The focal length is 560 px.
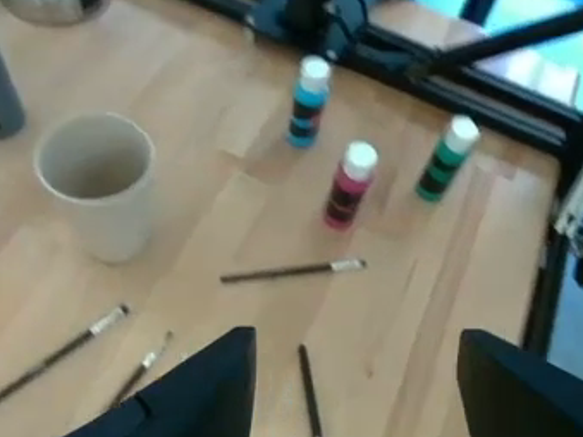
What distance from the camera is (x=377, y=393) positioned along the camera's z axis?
0.48 m

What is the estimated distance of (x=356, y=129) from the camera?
0.65 m

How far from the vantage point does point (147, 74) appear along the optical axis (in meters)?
0.65

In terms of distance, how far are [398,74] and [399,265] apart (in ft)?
0.82

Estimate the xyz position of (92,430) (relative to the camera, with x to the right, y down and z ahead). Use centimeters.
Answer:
(-2.3, 2.5, 6.4)

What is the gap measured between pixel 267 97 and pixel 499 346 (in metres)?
0.59

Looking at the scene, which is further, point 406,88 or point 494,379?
point 406,88

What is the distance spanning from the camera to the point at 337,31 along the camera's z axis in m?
0.68

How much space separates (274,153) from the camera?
24.02 inches

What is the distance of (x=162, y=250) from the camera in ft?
1.73

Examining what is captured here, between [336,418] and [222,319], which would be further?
[222,319]

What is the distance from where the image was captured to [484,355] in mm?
90

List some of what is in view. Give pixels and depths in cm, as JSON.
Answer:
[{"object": "brush", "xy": [315, 422], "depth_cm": 45.4}]

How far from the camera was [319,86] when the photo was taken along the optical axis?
55.1 cm

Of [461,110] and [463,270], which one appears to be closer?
[463,270]

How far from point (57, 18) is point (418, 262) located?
49.8 centimetres

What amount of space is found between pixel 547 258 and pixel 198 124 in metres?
0.40

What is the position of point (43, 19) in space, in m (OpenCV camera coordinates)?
(-0.287, -0.229, 0.664)
